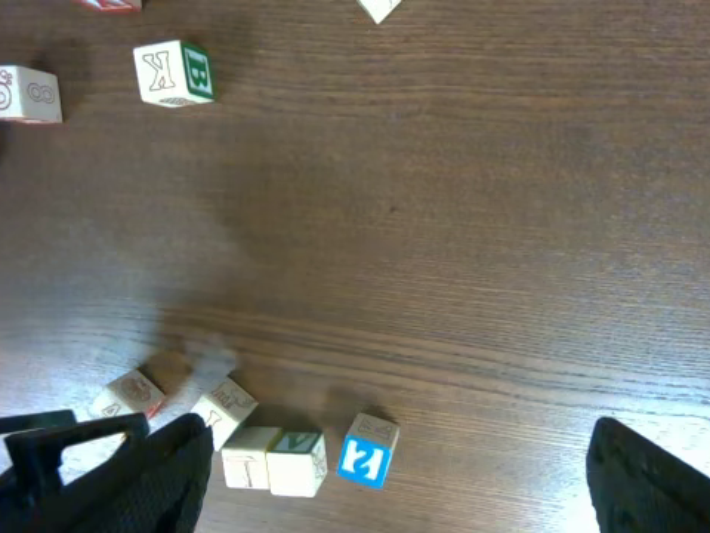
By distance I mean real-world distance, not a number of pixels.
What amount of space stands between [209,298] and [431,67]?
0.210m

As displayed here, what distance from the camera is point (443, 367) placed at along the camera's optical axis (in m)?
0.305

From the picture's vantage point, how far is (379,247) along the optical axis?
304 mm

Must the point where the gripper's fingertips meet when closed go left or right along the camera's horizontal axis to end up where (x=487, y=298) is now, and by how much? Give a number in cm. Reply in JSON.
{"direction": "right", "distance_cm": 7.4}

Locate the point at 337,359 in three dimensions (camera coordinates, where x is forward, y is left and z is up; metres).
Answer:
(0.323, 0.011, -0.062)

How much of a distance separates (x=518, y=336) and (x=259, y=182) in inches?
7.54

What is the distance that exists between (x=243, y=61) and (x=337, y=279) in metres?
0.149

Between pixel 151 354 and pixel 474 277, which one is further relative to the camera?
pixel 151 354

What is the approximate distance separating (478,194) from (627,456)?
0.222 metres

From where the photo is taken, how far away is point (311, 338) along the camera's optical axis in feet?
1.068

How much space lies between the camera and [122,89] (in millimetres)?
332

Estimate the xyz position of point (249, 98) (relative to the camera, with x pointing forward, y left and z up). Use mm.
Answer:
(310, 66, 107)

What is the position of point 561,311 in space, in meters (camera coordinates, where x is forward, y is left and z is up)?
(0.281, -0.125, -0.027)

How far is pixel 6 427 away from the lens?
0.310m

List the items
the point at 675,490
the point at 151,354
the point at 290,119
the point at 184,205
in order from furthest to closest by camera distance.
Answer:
1. the point at 151,354
2. the point at 184,205
3. the point at 290,119
4. the point at 675,490

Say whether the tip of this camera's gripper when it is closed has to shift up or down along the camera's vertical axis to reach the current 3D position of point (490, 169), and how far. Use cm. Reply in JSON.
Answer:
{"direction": "up", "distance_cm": 9.2}

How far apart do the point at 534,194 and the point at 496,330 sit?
0.283ft

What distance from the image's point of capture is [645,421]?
27.7cm

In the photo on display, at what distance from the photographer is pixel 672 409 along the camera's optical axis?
0.272 m

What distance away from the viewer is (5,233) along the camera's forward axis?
376 mm

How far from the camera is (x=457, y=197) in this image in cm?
28.6

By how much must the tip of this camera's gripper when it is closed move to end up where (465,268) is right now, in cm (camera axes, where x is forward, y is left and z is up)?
(19.7, -6.0, 3.3)

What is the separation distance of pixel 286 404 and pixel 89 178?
0.686ft

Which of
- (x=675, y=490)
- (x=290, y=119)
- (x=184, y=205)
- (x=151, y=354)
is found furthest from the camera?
(x=151, y=354)

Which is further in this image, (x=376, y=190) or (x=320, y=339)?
(x=320, y=339)

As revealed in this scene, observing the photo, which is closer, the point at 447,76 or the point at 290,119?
the point at 447,76

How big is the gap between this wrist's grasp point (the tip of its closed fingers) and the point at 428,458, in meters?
0.246
